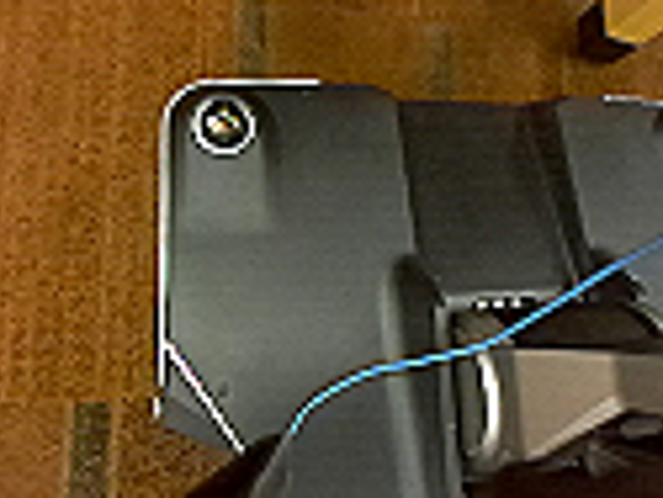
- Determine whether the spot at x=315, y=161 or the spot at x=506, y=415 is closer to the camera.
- the spot at x=506, y=415
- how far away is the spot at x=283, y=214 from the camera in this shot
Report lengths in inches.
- 17.2 in
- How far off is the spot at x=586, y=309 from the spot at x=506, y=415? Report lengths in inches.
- 5.0 in
